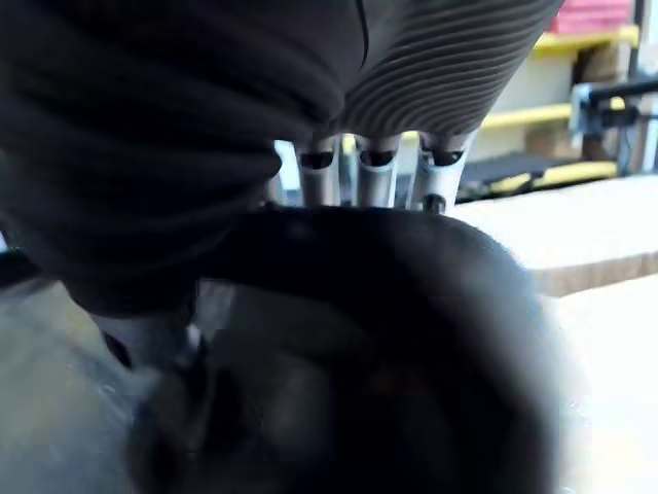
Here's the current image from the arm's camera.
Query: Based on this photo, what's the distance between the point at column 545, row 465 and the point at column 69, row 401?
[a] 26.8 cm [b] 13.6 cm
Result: b
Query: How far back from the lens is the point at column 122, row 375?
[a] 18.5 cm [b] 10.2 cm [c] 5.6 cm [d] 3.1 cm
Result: b
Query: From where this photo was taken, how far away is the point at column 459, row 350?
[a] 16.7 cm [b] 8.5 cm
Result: b
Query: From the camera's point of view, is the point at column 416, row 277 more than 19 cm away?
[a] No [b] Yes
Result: a
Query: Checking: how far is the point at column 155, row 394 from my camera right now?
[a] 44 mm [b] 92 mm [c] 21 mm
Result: b
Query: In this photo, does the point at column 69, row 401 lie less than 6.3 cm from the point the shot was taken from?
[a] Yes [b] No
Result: b
